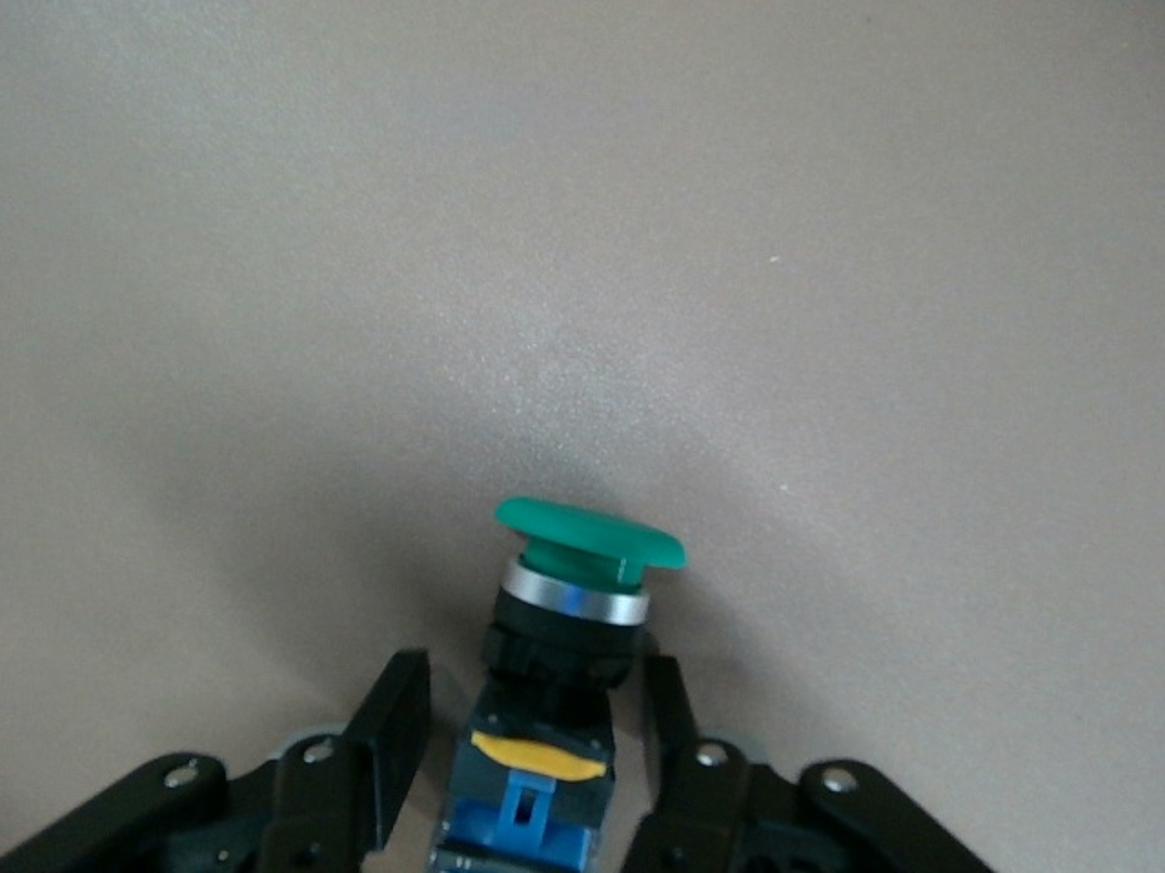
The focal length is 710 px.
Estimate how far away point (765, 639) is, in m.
0.158
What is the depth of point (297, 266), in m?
0.162
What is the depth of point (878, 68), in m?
0.166
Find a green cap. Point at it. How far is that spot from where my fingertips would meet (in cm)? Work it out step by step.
Where the fingertips would meet: at (540, 695), depth ≈ 16.4 cm
Green cap: at (592, 550), depth ≈ 12.8 cm
Forward = object depth - fingertip depth = 12.8 - 16.4 = -3.6 cm
Right of the fingertips ≈ 1.2 cm
Down from the fingertips ≈ -4.0 cm
Distance = √(forward² + right² + down²) = √((-3.6)² + 1.2² + (-4.0)²) = 5.5 cm
